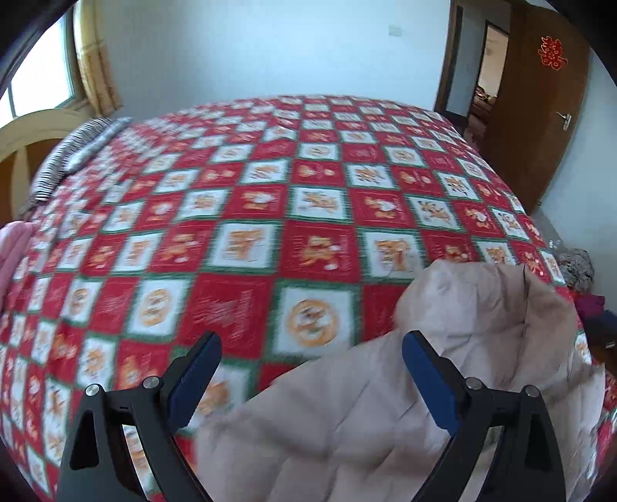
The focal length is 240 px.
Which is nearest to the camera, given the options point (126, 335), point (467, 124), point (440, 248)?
point (126, 335)

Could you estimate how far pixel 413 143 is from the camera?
0.510 m

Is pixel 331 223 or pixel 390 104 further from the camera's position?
pixel 390 104

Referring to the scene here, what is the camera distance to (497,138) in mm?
1536

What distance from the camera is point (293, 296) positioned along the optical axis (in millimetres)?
256

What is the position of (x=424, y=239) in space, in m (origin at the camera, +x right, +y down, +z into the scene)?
(0.162, -0.036, 0.311)

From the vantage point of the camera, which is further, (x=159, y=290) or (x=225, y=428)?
(x=159, y=290)

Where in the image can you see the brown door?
[539, 126]

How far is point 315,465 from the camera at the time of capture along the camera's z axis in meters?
0.142

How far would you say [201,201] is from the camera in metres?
0.360

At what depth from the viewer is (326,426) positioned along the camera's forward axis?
0.163 metres

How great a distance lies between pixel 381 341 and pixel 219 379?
161 mm

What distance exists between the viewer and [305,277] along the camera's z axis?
0.271 m

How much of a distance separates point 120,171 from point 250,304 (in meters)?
0.616

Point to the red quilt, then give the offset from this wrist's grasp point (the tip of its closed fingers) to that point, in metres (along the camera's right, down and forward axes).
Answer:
(246, 231), offset (-0.088, -0.081, 0.185)

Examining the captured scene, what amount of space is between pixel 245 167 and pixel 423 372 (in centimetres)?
44.7

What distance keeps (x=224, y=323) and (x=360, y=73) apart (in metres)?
1.846

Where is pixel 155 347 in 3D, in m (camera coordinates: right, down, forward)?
(-0.175, 0.092, 0.214)

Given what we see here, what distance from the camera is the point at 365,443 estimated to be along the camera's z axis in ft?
0.510
